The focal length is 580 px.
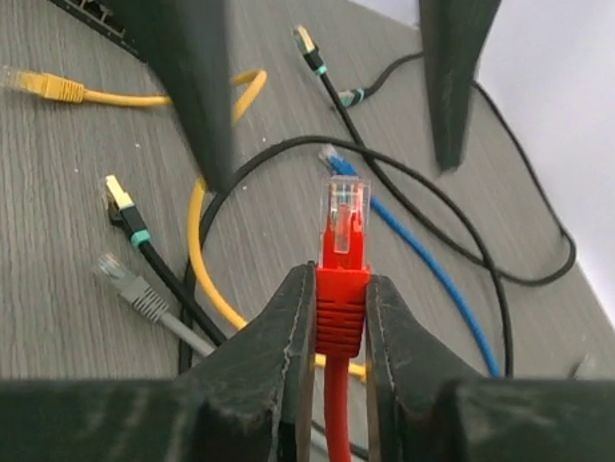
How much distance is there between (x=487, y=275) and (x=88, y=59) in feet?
1.17

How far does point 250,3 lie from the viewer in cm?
52.7

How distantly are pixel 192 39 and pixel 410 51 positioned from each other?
0.59m

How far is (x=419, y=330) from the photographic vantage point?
10.1 centimetres

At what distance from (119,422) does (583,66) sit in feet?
2.39

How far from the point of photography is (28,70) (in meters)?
0.34

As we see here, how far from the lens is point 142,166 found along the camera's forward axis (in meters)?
0.35

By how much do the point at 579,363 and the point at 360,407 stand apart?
0.898 ft

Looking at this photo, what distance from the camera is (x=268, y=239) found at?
14.92 inches

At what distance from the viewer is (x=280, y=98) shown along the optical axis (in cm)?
47.4

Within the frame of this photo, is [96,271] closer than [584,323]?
Yes

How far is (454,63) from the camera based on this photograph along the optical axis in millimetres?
126

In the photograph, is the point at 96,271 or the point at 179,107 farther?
the point at 96,271

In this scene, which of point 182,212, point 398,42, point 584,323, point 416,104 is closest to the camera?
point 182,212

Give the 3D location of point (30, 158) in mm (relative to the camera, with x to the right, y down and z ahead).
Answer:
(-145, -38, 314)

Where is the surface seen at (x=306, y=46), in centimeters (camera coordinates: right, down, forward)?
(0.0, -15.4, 47.8)

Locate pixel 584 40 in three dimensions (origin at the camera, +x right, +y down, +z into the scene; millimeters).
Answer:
(326, -224, 647)

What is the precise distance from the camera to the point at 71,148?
0.33 meters

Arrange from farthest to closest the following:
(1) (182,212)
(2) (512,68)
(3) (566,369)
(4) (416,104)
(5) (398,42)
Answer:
(2) (512,68) → (5) (398,42) → (4) (416,104) → (3) (566,369) → (1) (182,212)

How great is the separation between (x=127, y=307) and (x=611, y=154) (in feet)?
1.80

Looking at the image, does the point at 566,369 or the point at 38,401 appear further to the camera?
the point at 566,369

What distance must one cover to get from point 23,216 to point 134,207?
0.05 meters

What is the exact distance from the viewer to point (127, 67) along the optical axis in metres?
0.39
